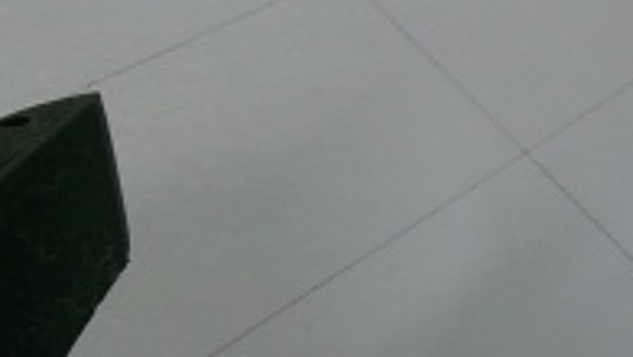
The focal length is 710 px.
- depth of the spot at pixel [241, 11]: 0.233 metres.
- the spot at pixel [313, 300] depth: 0.177 metres.
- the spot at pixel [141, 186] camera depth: 0.198 metres.
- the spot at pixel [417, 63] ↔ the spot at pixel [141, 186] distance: 0.088 metres.
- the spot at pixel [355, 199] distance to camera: 0.191 metres.
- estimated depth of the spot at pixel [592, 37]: 0.218 metres.
